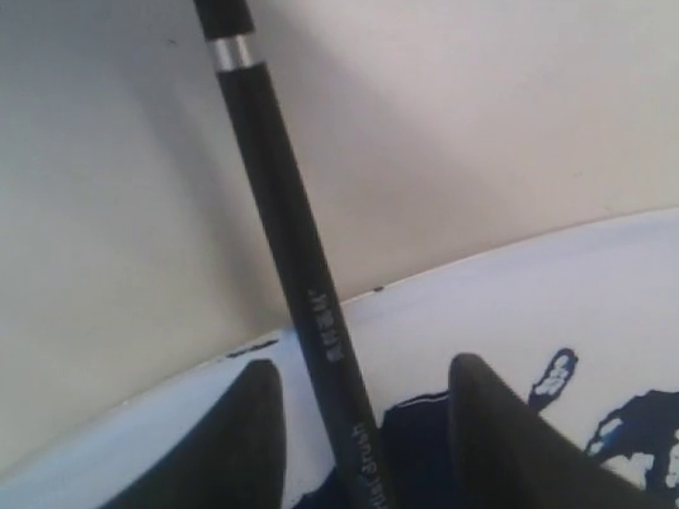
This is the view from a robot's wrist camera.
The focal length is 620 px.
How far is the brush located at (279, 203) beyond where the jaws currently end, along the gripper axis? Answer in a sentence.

The fingertips would come level with the brush located at (279, 203) after a forward move of 0.021 m.

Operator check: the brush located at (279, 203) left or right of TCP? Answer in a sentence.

To reach the brush located at (279, 203), the hand has to go left.

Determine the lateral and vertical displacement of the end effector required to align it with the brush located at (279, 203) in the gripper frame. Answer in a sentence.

The sideways and vertical offset from the gripper's axis to the brush located at (279, 203) is 0.016 m left and 0.036 m up.

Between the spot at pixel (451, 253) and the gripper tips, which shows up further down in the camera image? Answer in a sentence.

The gripper tips are further down in the camera image.

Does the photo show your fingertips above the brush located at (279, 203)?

No.

